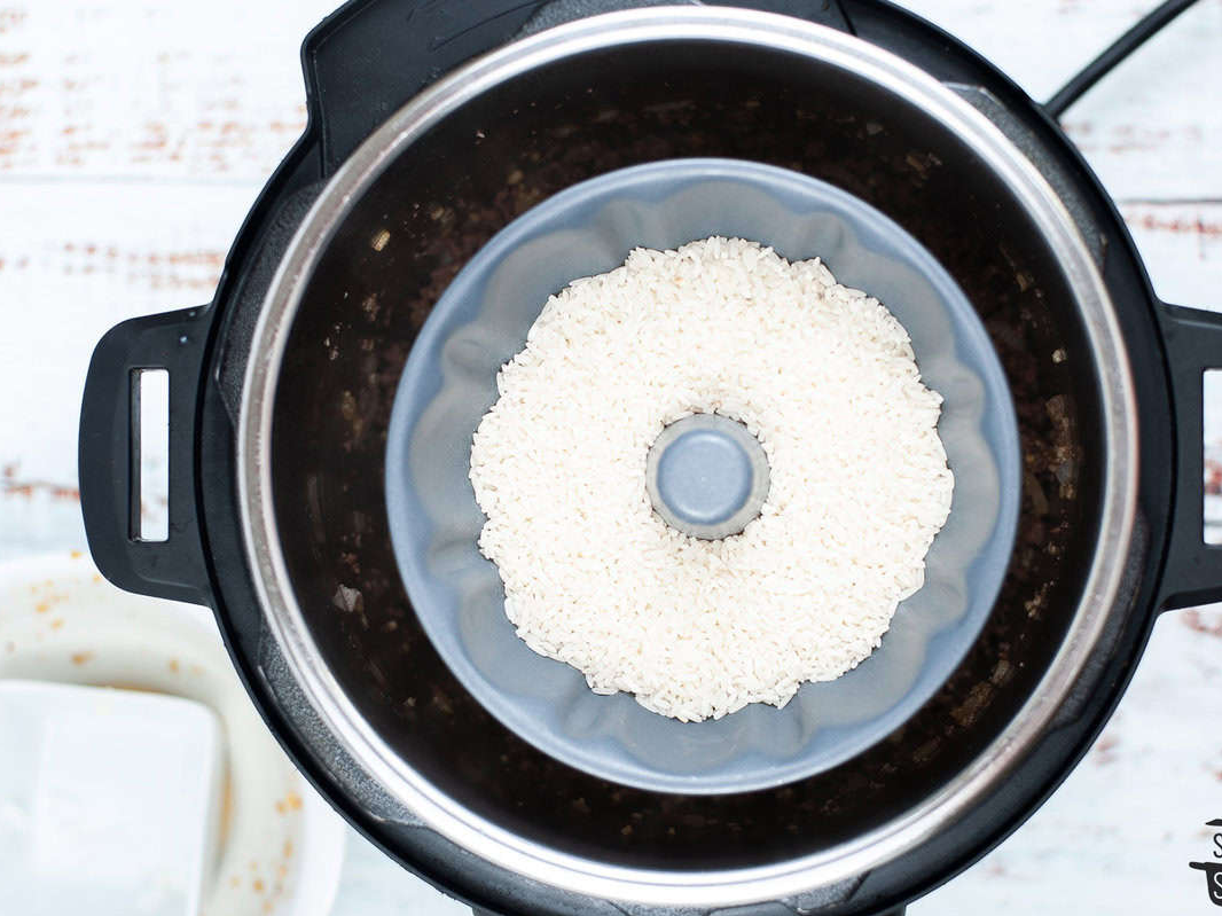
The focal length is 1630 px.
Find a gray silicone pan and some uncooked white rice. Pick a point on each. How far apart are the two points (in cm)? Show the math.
Gray silicone pan: at (501, 330), depth ≈ 51.0 cm
Uncooked white rice: at (809, 506), depth ≈ 49.7 cm
Offset in the image plane ≈ 11.0 cm
Depth offset = 51.0 - 49.7 = 1.3 cm
Total distance = √(offset in the image plane² + depth offset²) = √(11.0² + 1.3²) = 11.1 cm
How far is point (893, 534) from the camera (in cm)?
49.3
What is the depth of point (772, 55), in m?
0.44
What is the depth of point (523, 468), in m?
0.50
